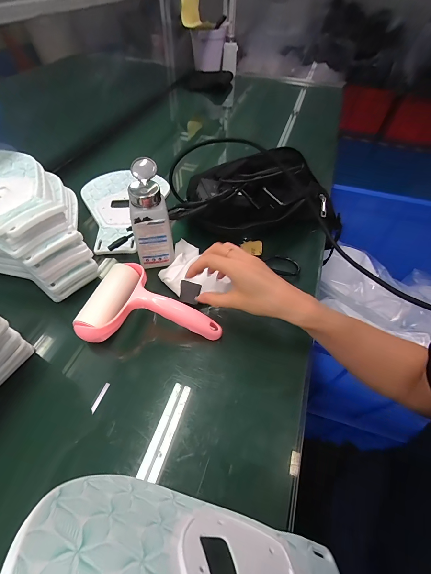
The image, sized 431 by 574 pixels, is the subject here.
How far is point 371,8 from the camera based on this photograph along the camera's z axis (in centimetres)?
178.9

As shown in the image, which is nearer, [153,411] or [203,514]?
[203,514]

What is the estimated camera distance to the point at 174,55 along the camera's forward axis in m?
1.067

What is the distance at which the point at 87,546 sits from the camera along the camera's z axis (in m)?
0.149

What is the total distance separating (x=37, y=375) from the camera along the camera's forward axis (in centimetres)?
37.6

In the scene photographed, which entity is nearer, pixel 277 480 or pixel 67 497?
pixel 67 497

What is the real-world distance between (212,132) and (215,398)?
52.04 inches

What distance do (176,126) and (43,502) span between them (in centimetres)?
149.3

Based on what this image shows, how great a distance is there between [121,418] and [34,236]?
8.99 inches

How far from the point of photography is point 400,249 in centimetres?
77.1

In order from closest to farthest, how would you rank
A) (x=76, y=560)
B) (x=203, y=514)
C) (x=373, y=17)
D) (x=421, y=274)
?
(x=76, y=560), (x=203, y=514), (x=421, y=274), (x=373, y=17)

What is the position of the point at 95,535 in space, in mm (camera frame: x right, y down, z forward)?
(-71, 148, 159)

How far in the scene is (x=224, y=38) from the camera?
0.941m

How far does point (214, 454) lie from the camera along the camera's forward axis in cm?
27.9

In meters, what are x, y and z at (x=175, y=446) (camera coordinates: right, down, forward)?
(-0.042, 0.168, 0.281)

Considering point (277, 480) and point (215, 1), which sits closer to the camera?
point (277, 480)

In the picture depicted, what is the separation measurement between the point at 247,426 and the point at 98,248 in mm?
356

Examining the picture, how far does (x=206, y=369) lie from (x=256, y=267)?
5.48 inches

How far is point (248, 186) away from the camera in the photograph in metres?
0.464

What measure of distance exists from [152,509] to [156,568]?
50 mm

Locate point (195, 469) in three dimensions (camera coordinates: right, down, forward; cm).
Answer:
(-2.1, 18.5, 27.1)

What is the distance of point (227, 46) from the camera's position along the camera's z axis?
97.1 cm

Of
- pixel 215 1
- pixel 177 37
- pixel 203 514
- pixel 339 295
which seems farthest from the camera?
pixel 177 37
